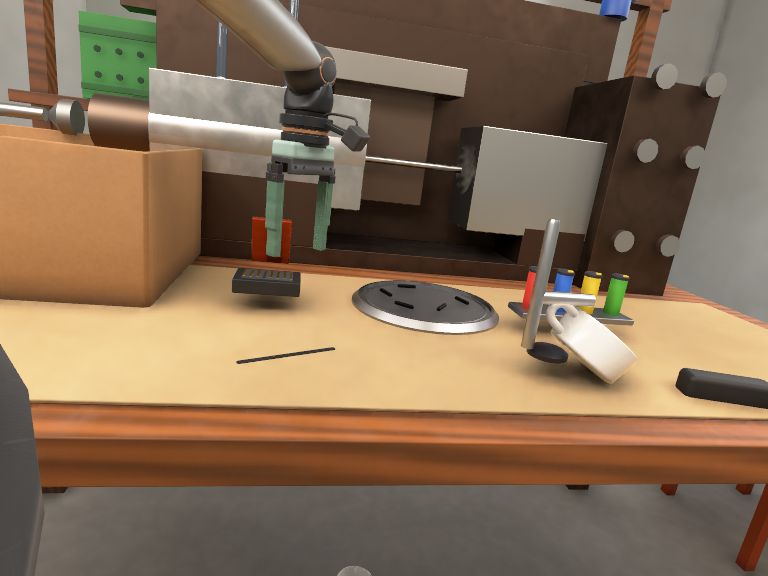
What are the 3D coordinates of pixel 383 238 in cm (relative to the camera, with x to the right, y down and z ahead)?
(-0.1, -13.1, 128.0)

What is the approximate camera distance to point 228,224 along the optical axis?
1.023 meters

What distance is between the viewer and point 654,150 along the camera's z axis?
1046mm

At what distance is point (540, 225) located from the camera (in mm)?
1135

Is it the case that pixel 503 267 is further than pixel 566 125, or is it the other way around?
pixel 566 125

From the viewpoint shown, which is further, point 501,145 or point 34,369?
point 501,145

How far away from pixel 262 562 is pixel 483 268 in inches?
34.76

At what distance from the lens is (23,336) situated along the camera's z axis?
0.558 m

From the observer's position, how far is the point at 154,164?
0.665 metres

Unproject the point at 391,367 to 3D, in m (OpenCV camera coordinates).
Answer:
(0.009, 0.098, 0.597)

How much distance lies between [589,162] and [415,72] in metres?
0.446

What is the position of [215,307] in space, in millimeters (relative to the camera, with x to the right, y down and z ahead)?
(-253, 29, 725)

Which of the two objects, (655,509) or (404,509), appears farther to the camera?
(655,509)

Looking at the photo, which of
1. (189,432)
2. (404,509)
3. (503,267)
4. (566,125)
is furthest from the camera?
(404,509)

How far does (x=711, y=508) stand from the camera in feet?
5.143

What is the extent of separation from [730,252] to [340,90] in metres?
2.591

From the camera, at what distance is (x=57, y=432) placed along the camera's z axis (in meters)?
0.408

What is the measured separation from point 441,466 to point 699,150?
3.254 feet

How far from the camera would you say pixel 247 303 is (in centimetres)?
76.0

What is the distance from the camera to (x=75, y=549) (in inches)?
44.66

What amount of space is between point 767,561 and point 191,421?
66.76 inches

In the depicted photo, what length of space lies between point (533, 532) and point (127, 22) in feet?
5.657

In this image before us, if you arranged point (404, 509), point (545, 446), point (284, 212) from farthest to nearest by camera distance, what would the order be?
1. point (404, 509)
2. point (284, 212)
3. point (545, 446)
